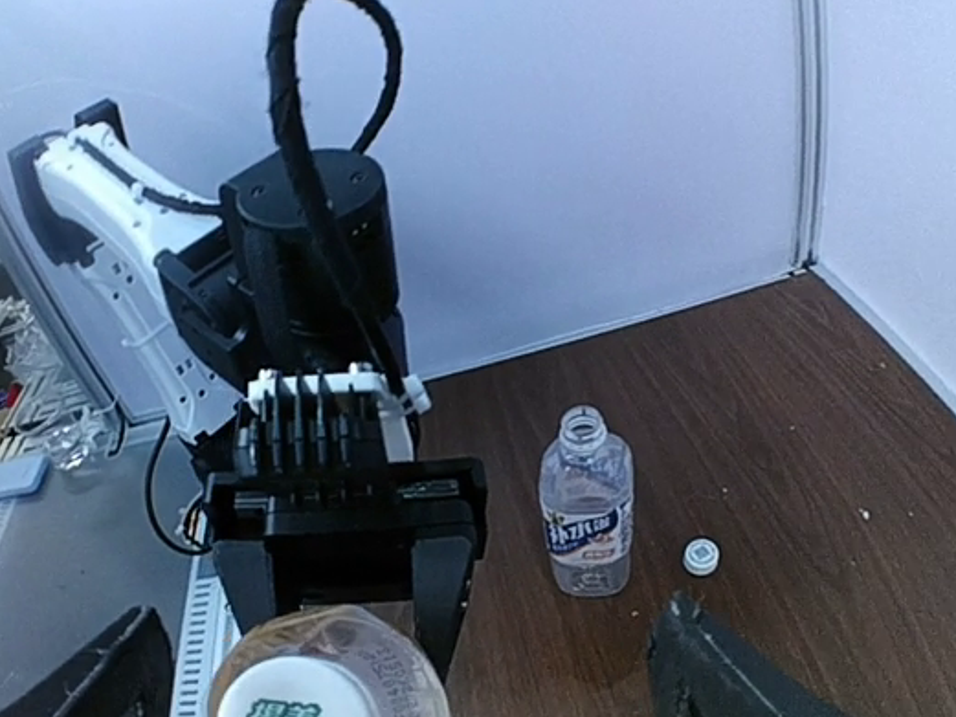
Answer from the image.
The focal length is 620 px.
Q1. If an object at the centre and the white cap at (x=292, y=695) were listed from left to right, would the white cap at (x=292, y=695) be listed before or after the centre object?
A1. before

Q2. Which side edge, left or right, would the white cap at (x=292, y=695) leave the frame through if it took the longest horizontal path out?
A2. right

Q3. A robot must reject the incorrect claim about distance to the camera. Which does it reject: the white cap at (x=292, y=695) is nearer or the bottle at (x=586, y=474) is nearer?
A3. the bottle is nearer

